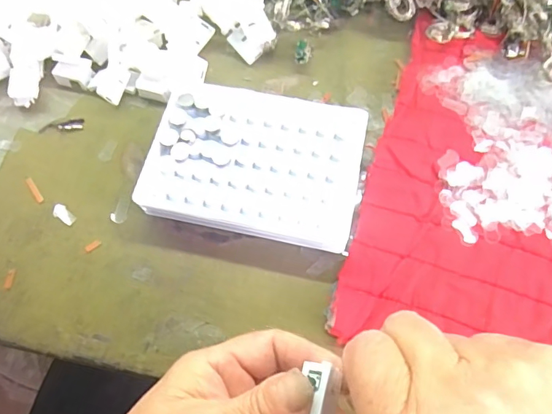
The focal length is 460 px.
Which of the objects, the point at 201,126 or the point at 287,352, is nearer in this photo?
the point at 287,352

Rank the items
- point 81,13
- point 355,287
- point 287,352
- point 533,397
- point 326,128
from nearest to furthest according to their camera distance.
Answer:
point 533,397 → point 287,352 → point 355,287 → point 326,128 → point 81,13

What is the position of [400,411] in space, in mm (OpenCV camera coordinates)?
(40, 65, 148)

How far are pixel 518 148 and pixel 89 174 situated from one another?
291mm

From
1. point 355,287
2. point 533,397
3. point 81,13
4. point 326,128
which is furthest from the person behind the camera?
point 81,13

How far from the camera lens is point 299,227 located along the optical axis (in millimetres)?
273

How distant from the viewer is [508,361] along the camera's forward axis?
0.512 ft

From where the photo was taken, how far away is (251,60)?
35.6cm

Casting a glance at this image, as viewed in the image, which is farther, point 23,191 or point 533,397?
point 23,191

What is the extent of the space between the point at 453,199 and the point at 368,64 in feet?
0.41

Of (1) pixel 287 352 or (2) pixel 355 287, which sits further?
(2) pixel 355 287

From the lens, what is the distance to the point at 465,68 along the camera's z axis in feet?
1.13

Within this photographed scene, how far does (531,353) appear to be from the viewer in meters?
0.16

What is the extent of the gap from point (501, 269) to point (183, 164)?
203mm

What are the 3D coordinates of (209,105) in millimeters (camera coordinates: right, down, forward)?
(-44, -67, 304)

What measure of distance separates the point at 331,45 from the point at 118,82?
0.17 meters

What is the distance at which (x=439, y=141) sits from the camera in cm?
31.6

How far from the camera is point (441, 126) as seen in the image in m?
0.32

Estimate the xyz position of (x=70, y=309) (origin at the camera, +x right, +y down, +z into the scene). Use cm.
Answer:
(-12.3, 6.1, 27.3)

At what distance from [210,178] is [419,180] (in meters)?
0.13

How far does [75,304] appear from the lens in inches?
10.81

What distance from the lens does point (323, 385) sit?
19.3 centimetres
